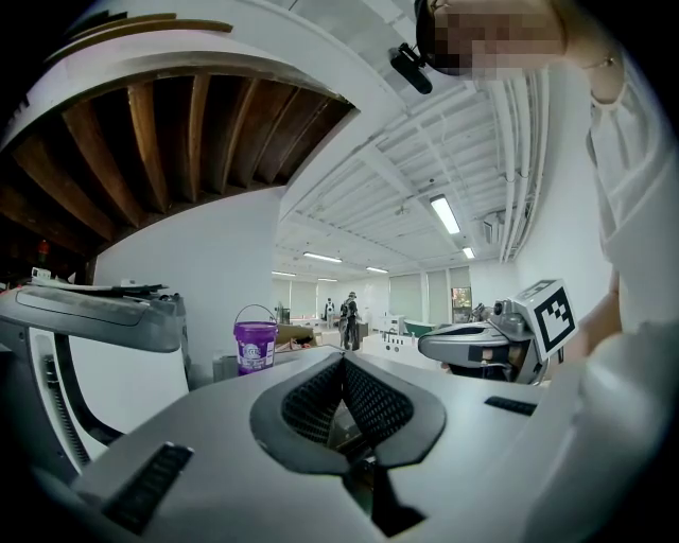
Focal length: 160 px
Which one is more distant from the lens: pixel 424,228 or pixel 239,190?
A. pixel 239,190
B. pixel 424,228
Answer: B.
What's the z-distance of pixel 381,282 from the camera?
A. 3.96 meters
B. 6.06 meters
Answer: B.
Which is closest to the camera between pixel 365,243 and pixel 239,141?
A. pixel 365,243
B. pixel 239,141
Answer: B.
